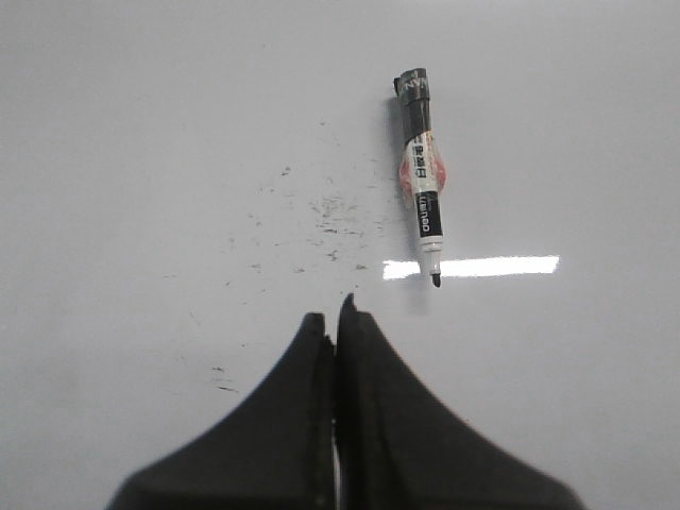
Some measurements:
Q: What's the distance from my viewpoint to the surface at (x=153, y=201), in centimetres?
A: 35.1 centimetres
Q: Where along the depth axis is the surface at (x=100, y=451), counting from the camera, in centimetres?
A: 32.4 centimetres
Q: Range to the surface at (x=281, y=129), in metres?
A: 0.357 metres
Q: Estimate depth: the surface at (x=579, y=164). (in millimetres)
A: 348 millimetres
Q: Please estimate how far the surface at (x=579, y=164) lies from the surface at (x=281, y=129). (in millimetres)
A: 201 millimetres
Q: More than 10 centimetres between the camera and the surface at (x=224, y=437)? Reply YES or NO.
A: NO
